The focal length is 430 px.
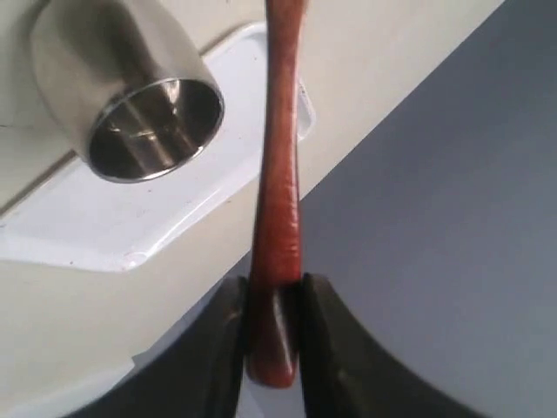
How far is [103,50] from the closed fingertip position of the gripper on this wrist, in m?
0.127

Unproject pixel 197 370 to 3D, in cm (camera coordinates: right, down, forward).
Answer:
(-1.3, 3.0, 7.2)

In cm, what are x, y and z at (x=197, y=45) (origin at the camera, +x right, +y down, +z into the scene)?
(-5.1, -9.3, 27.6)

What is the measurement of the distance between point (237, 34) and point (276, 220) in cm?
20.5

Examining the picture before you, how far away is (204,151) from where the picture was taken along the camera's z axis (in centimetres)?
37.4

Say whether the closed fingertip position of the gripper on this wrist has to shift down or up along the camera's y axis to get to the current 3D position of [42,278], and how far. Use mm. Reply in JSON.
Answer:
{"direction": "down", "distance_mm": 46}

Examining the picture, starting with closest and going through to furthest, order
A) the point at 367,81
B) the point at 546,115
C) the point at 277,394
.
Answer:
the point at 367,81
the point at 546,115
the point at 277,394

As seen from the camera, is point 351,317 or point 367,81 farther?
point 367,81

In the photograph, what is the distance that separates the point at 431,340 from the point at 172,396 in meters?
0.808

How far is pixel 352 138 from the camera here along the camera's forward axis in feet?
1.855

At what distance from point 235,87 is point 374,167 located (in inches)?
22.83

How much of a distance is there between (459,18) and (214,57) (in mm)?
321

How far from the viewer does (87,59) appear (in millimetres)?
176

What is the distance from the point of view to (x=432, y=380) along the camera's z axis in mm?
769

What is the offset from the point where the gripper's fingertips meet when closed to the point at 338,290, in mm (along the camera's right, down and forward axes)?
(128, 173, 767)

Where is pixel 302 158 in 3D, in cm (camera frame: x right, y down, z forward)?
(3.1, -4.0, 52.0)

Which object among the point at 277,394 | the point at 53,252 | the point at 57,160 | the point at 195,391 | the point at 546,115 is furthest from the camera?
the point at 277,394

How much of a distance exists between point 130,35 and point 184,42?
26 mm

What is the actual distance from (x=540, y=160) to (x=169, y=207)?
2.009 ft

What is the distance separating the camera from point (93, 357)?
0.650 m

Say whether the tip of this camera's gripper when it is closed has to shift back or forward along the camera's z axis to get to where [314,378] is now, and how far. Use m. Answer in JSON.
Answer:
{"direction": "back", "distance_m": 0.032}

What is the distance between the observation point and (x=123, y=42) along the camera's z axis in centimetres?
17.7

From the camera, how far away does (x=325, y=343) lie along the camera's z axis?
0.082 meters

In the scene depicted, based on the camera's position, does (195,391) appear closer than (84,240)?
Yes

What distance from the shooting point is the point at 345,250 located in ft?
2.901

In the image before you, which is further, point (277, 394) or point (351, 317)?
point (277, 394)

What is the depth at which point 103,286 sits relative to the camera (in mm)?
477
